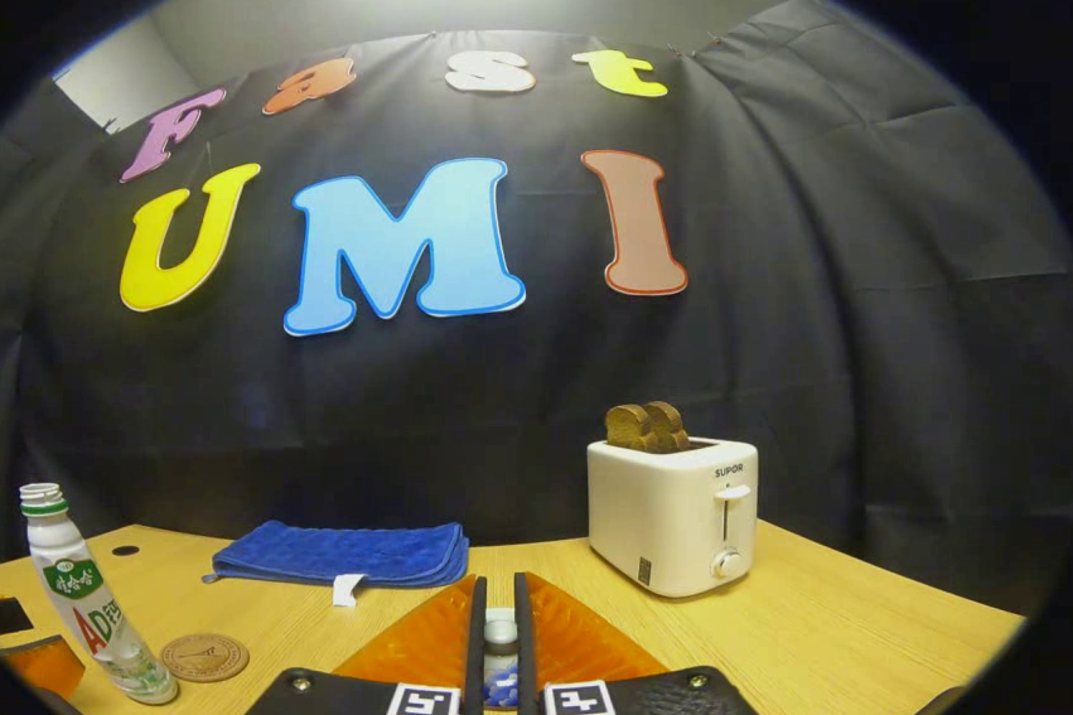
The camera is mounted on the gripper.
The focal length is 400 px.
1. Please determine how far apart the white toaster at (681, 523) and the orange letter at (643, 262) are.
47.7cm
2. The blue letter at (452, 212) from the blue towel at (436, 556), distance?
55.1cm
